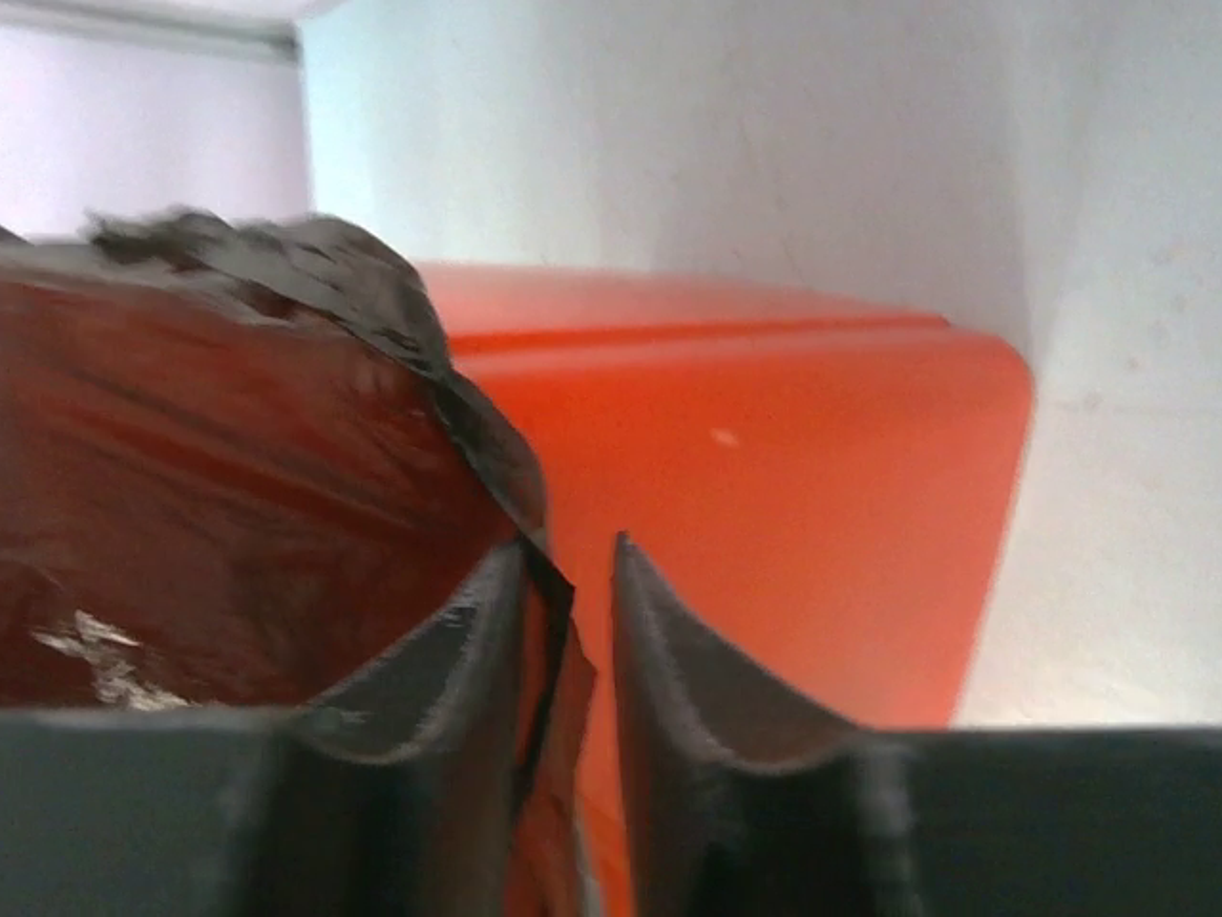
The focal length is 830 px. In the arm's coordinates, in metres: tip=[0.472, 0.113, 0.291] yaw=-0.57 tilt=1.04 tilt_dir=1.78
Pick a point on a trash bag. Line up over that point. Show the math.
Trash bag: pixel (161, 472)
Going straight down, the gripper lands at: (1103, 398)
Error right in the picture ≈ -0.047 m
Error up in the picture ≈ 0.015 m, ignoring height (the point only appears below the landing spot because of the viewpoint)
Picture right, in the arm's axes = (cos(yaw), sin(yaw)) = (cos(-0.57), sin(-0.57)) = (0.842, -0.540)
Picture up, in the arm's axes = (-sin(yaw), cos(yaw)) = (0.540, 0.842)
Move = error right × picture right + error up × picture up = -0.047 × (0.842, -0.540) + 0.015 × (0.540, 0.842) = (-0.031, 0.038) m
New position = tip + move = (0.472, 0.113) + (-0.031, 0.038) = (0.441, 0.151) m
Length of the move = √((-0.031)² + 0.038²) = 0.049 m
Lined up to begin with (within 0.02 m)? 0.049 ≥ 0.02, so no
